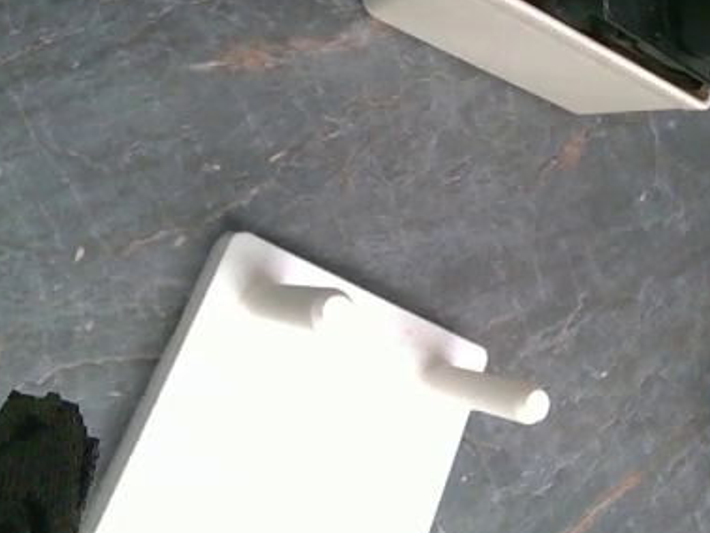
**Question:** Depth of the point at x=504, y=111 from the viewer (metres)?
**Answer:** about 0.332m

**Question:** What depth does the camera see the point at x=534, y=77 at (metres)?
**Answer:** about 0.314m

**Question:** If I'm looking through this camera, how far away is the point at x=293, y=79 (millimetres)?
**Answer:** about 287mm

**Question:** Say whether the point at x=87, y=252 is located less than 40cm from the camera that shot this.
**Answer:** yes

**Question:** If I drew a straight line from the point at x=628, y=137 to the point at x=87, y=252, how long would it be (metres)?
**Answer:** about 0.264m

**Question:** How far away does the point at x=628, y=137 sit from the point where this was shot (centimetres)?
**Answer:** about 36.7cm

